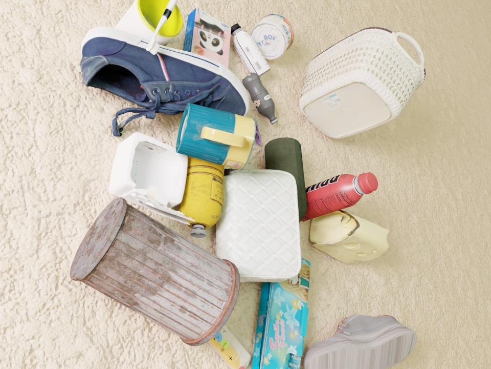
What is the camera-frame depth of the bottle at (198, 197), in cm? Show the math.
Edges: (209, 161), (195, 237)
True size across the view ≈ 12.6 cm
Apparent size = √((209 - 195)² + (237 - 161)²) = 77 px
Focal length ≈ 470 px
Distance = focal length × true size / apparent size = 470 × 12.6 / 77 = 76.9 cm
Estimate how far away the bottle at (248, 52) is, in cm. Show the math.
Edges: (233, 25), (262, 74)
True size across the view ≈ 11.7 cm
Apparent size = √((262 - 233)² + (74 - 25)²) = 57 px
Distance = focal length × true size / apparent size = 470 × 11.7 / 57 = 96.5 cm
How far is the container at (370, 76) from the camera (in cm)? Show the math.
Edges: (301, 110), (422, 50)
True size across the view ≈ 28.6 cm
Apparent size = √((422 - 301)² + (110 - 50)²) = 135 px
Distance = focal length × true size / apparent size = 470 × 28.6 / 135 = 99.6 cm
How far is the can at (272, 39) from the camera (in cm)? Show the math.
Edges: (262, 18), (283, 53)
True size across the view ≈ 8.7 cm
Apparent size = √((283 - 262)² + (53 - 18)²) = 41 px
Distance = focal length × true size / apparent size = 470 × 8.7 / 41 = 99.7 cm
